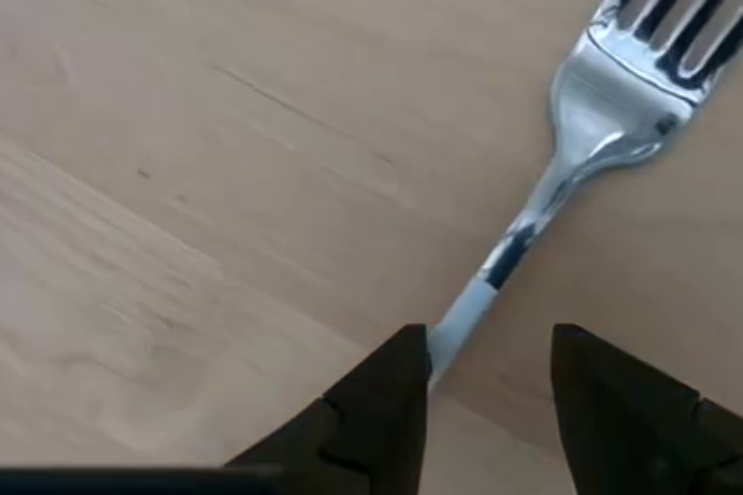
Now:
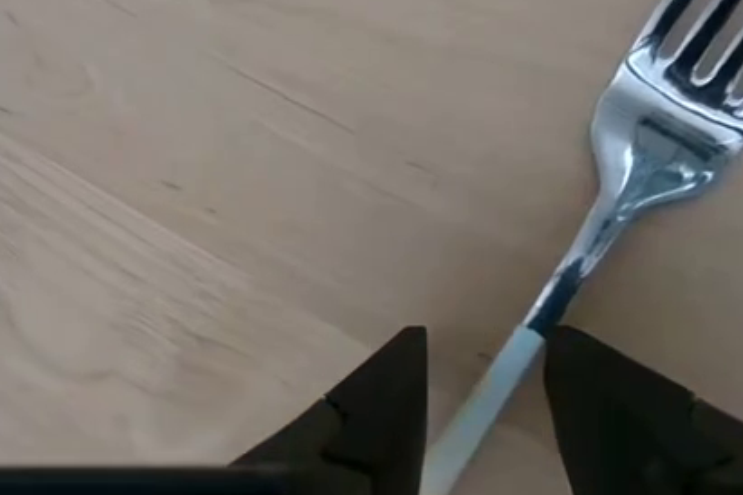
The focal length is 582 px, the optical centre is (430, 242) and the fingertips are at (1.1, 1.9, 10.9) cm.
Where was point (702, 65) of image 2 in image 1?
[657, 39]
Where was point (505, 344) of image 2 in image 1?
[445, 315]
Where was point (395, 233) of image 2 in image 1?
[357, 218]
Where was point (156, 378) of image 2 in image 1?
[128, 362]
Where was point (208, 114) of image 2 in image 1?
[181, 105]
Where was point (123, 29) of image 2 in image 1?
[98, 21]
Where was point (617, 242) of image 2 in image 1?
[569, 202]
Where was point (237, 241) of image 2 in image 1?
[208, 228]
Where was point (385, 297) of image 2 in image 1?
[347, 279]
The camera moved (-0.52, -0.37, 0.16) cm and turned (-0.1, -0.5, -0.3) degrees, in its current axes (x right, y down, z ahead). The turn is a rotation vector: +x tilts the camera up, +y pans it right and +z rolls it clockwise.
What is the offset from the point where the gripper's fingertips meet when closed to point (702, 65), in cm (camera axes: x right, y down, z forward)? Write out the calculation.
Same point in image 1: (657, 39)
Lens distortion: small
Corrected for the turn = (657, 39) rotated by (0.1, 0.5, 0.3) degrees = (664, 38)
Disparity in x = 664 − 702 = -38 px
Pixels from centre = 664 − 430 = 234 px
Depth = (focal length × move right − pixels from centre × move ahead) ÷ disparity = (582 × (-0.52) − 234 × 0.16) ÷ (-38) = (-302.64 − 37.44) ÷ (-38) = -340.08 ÷ (-38) = 8.9 cm
Right of the camera = (x − centre x) × depth ÷ focal length = (702 − 430) × 8.9 ÷ 582 = 4.2 cm
Down from the camera = (y − centre y) × depth ÷ focal length = (65 − 242) × 8.9 ÷ 582 = -2.7 cm
From the fingertips = (right, down, depth) − fingertips = (4.2, -2.7, 8.9) − (1.1, 1.9, 10.9) = (3.1, -4.6, -2.0) cm
Would the fingertips close on that exact spot? no
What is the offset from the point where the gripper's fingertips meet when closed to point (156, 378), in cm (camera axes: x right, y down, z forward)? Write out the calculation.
Same point in image 1: (128, 362)
Lens distortion: small
Corrected for the turn = (128, 362) rotated by (0.1, 0.5, 0.3) degrees = (134, 359)
Disparity in x = 134 − 156 = -22 px
Pixels from centre = 134 − 430 = -296 px
Depth = (focal length × move right − pixels from centre × move ahead) ÷ disparity = (582 × (-0.52) − (-296) × 0.16) ÷ (-22) = (-302.64 − (-47.36)) ÷ (-22) = -255.28 ÷ (-22) = 11.6 cm
Right of the camera = (x − centre x) × depth ÷ focal length = (156 − 430) × 11.6 ÷ 582 = -5.5 cm
Down from the camera = (y − centre y) × depth ÷ focal length = (378 − 242) × 11.6 ÷ 582 = 2.7 cm
From the fingertips = (right, down, depth) − fingertips = (-5.5, 2.7, 11.6) − (1.1, 1.9, 10.9) = (-6.6, 0.8, 0.7) cm
Would the fingertips close on that exact spot? no
